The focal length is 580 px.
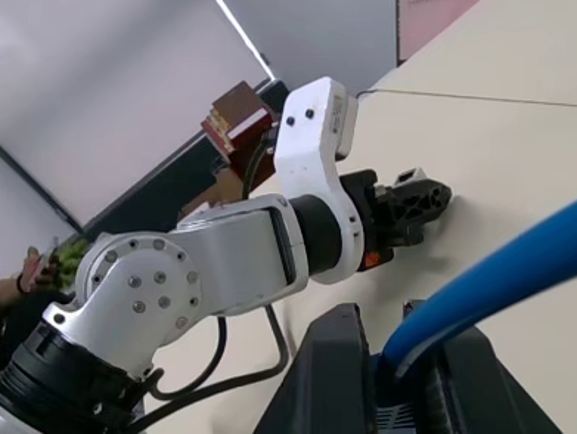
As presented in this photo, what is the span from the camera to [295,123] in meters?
0.35

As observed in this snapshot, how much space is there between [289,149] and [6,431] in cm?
20.9

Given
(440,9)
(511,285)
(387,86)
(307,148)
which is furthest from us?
(440,9)

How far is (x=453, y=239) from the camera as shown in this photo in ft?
1.21

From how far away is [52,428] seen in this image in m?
0.27

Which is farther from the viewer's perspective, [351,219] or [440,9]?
[440,9]

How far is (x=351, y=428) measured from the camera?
6.2 cm

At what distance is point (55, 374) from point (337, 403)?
0.797 feet

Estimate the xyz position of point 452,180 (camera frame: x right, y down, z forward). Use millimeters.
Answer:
(120, -26, 424)

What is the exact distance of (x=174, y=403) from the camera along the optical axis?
330 millimetres

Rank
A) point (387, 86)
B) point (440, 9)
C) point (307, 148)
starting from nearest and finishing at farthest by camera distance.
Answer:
point (307, 148) < point (387, 86) < point (440, 9)

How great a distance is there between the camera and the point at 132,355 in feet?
0.94

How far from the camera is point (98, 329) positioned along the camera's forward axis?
278 millimetres

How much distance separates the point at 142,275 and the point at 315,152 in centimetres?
11.9

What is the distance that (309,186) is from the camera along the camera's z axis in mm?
349

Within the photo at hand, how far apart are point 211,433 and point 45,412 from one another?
13.6cm

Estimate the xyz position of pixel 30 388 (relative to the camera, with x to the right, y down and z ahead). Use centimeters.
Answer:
(-12.0, 8.0, 27.1)

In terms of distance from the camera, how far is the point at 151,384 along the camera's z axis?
1.022ft

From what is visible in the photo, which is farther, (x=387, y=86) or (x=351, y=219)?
(x=387, y=86)

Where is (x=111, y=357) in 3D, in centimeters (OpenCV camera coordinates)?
(-8.5, 6.8, 28.1)

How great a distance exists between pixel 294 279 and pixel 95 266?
0.11m

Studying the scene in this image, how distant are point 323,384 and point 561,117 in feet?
1.26

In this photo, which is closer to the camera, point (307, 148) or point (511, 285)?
point (511, 285)
